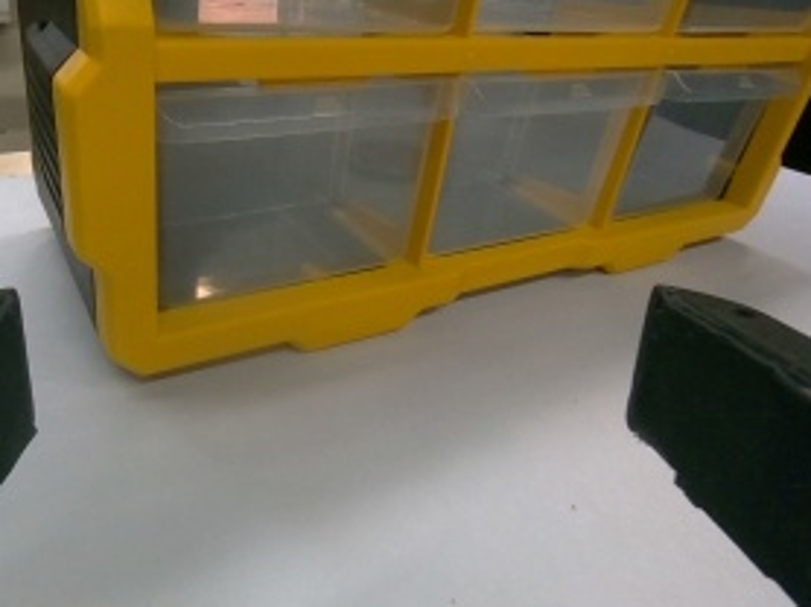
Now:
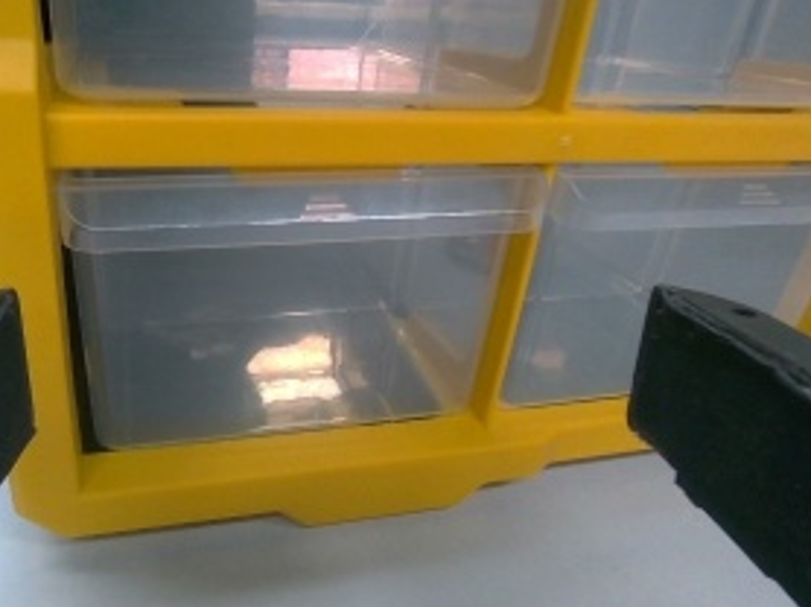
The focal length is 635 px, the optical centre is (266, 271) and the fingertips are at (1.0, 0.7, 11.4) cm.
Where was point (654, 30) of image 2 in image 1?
out of view
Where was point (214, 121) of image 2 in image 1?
[257, 46]
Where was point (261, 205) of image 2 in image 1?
[284, 107]
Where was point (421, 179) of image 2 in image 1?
[383, 85]
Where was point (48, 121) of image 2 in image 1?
[156, 47]
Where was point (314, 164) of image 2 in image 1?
[318, 77]
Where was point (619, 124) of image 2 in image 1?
[502, 44]
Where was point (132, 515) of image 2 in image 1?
[192, 352]
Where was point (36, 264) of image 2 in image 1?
[143, 152]
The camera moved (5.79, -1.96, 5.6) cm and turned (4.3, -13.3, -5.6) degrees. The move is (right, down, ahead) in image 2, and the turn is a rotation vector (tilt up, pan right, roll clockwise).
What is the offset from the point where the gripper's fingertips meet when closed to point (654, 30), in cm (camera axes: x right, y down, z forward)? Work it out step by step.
In image 1: out of view, so can't triangulate
Depth ≈ 15.5 cm
Right of the camera ≈ 9.6 cm
Down from the camera ≈ -6.0 cm
Offset = (right, down, depth) − fingertips = (9.6, -6.0, 15.5) − (1.0, 0.7, 11.4) = (8.6, -6.7, 4.1) cm
Between the fingers? no
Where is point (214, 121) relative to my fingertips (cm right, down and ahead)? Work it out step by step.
In image 1: (257, 46)
Lens distortion: small
With the camera's turn undone = (257, 46) rotated by (-4.3, 13.3, 5.6) degrees = (425, 100)
Shift in x = 425 − 214 = 211 px
Pixels from centre = 425 − 266 = 159 px
Depth = (focal length × move right − pixels from centre × move ahead) ÷ shift = (635 × 5.79 − 159 × 5.6) ÷ 211 = (3676.65 − 890.4) ÷ 211 = 2786.25 ÷ 211 = 13.2 cm
Right of the camera = (x − centre x) × depth ÷ focal length = (214 − 266) × 13.2 ÷ 635 = -1.1 cm
Down from the camera = (y − centre y) × depth ÷ focal length = (121 − 271) × 13.2 ÷ 635 = -3.1 cm
Offset = (right, down, depth) − fingertips = (-1.1, -3.1, 13.2) − (1.0, 0.7, 11.4) = (-2.1, -3.8, 1.8) cm
Between the fingers? no
